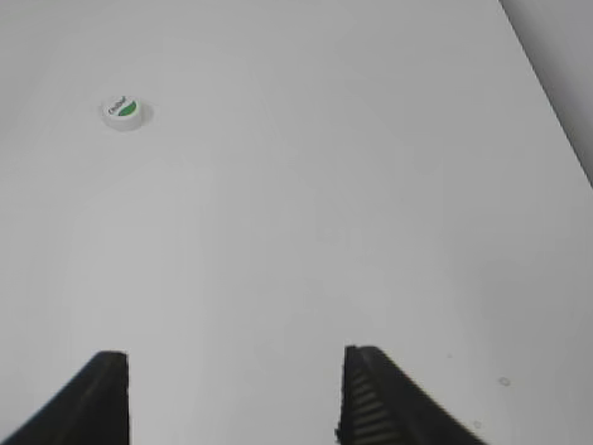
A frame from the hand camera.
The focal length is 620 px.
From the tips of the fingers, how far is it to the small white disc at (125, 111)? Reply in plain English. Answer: I'd put it at 414 millimetres.
